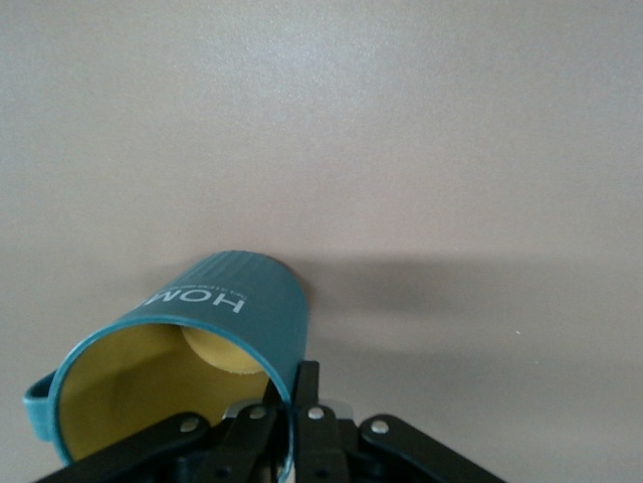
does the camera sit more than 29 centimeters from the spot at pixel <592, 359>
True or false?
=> false
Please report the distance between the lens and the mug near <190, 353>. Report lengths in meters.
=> I'd estimate 0.20 meters.
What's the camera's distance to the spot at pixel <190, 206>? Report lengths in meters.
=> Roughly 0.22 meters.
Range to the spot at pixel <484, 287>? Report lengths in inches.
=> Close to 8 inches.
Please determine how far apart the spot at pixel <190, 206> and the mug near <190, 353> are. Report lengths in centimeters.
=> Roughly 8 centimeters in a straight line.
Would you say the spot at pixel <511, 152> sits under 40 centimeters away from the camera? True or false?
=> true
